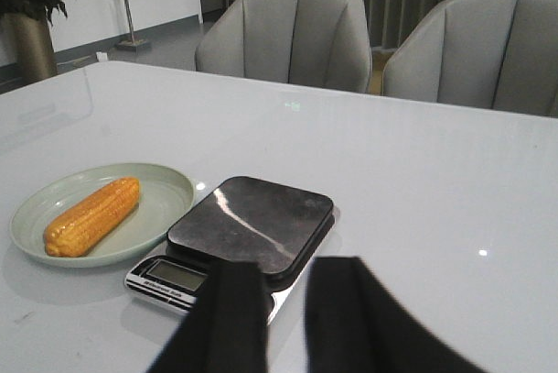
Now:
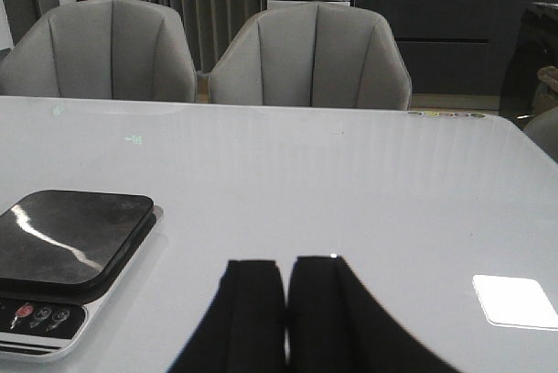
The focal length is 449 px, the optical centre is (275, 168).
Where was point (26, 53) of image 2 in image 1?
[222, 33]
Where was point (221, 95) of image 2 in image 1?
[396, 85]
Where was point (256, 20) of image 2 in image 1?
[444, 7]
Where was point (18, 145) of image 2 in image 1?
[215, 123]
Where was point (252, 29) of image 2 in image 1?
[439, 17]
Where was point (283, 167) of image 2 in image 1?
[461, 179]
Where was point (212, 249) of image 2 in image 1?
[384, 259]
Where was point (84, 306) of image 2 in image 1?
[273, 295]
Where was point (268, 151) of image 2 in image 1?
[445, 158]
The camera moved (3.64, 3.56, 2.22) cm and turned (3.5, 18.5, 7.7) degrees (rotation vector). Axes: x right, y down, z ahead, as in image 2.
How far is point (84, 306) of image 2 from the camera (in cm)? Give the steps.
Same point in image 1: (273, 295)
Lens distortion: small
Without the rotation = (273, 295) rotated by (-3.5, -18.5, -7.7) degrees = (142, 342)
Disparity in x = 142 - 84 = 58 px
Pixels from centre = 142 - 275 = -133 px
Depth = (focal length * move right - pixels from centre * move ahead) / disparity = (449 * 3.64 - (-133) * 2.22) / 58 = (1634.36 - (-295.26)) / 58 = 1929.62 / 58 = 33.3 cm
